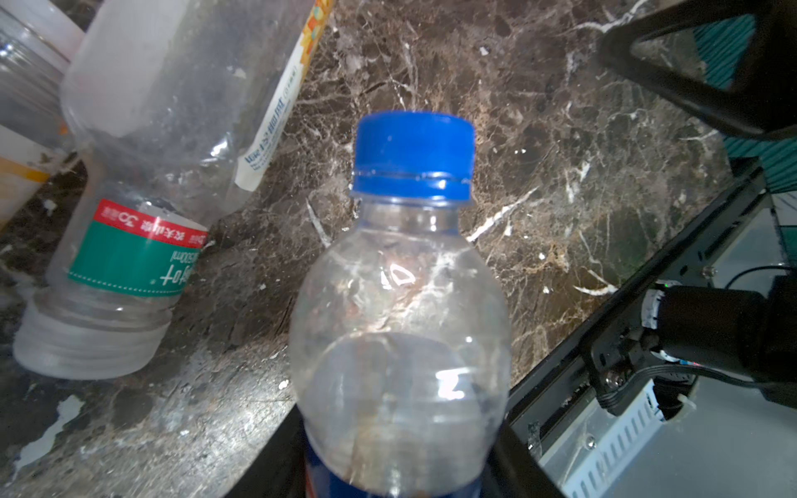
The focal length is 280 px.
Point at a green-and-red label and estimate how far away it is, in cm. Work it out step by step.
Location: (139, 253)
Edges: (125, 293), (150, 216)
Span in pixels = sqrt((150 - 125)**2 + (293 - 216)**2) = 81 px
Actual span ~ 2.6 cm
Depth = focal length * actual span / span in pixels = 280 * 2.6 / 81 = 9.0 cm
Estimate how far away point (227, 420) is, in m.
0.146
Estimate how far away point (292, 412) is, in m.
0.079
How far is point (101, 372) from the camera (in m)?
0.097
